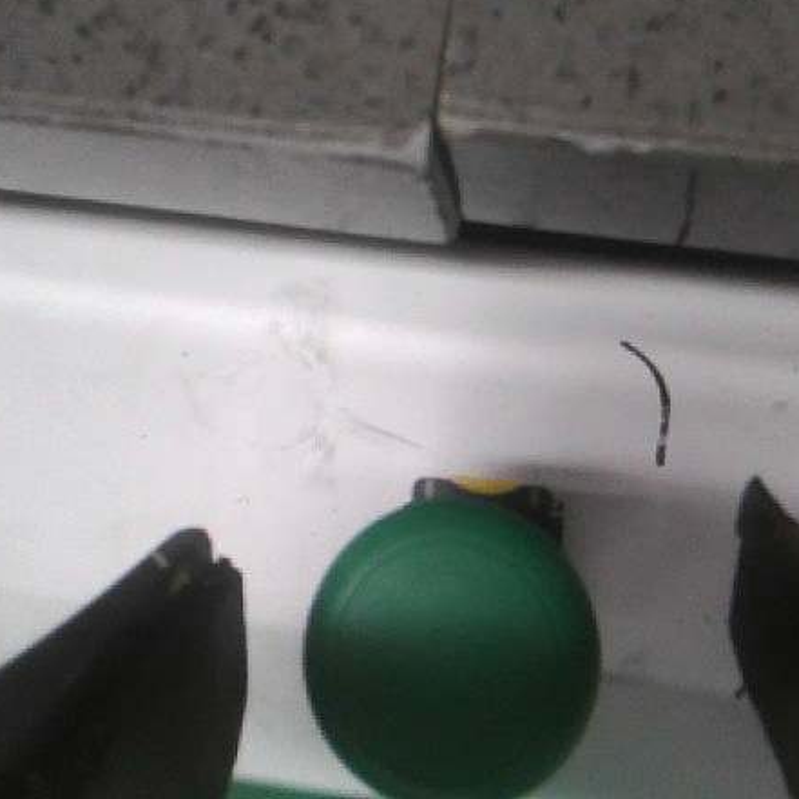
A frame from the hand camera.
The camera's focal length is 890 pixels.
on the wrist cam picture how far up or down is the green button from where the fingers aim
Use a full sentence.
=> Aligning the fingers with the green button, as seen in the wrist camera, takes a vertical move of 0.3 cm down.
